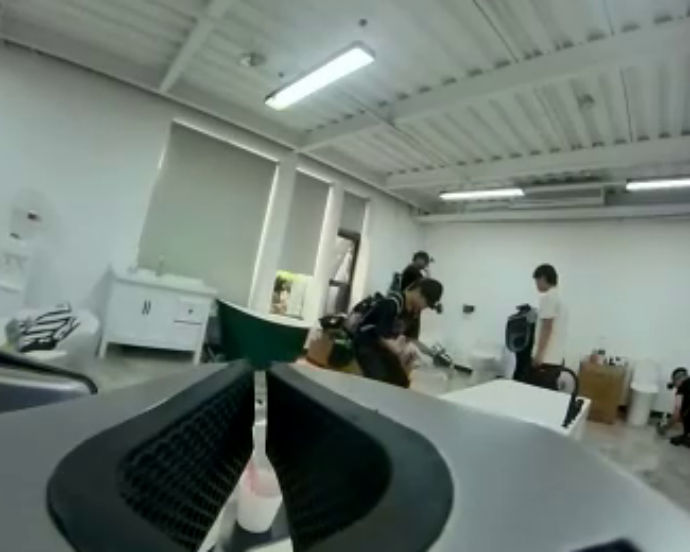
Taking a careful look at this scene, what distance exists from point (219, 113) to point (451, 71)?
2.385 m

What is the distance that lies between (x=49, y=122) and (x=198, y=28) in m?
1.902

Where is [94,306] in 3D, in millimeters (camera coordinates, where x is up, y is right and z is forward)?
(-426, -2462, 2629)

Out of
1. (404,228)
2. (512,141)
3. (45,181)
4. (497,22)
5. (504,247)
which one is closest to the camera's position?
(497,22)

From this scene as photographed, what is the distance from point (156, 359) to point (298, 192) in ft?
9.071

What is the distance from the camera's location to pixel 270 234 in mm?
3961

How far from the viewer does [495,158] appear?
3819 millimetres

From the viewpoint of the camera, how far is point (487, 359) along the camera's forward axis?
4.623 meters

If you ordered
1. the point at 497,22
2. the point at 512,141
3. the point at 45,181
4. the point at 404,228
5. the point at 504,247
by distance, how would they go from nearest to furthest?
the point at 497,22, the point at 45,181, the point at 512,141, the point at 504,247, the point at 404,228

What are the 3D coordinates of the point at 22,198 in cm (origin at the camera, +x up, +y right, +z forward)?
(53.7, -271.1, 179.3)

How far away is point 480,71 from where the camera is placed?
2.231 metres

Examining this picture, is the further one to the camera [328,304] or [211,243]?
[328,304]

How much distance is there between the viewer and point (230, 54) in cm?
220.8

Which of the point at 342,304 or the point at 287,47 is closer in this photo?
the point at 287,47

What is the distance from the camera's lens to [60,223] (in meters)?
2.270

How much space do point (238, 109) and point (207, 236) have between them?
1.541 meters

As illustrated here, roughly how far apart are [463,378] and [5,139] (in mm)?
6396

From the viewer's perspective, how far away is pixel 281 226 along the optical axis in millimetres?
4029

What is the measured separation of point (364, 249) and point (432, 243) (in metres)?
1.222

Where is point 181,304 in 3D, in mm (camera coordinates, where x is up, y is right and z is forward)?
(-327, -1543, 2843)

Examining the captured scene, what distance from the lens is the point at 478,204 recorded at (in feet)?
16.185

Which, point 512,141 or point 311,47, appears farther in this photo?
point 512,141

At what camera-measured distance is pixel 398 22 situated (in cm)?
179.2
